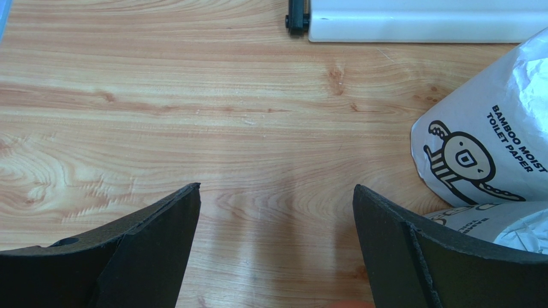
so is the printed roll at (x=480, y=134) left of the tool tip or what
no
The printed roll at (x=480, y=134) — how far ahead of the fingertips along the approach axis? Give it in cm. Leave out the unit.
3.4
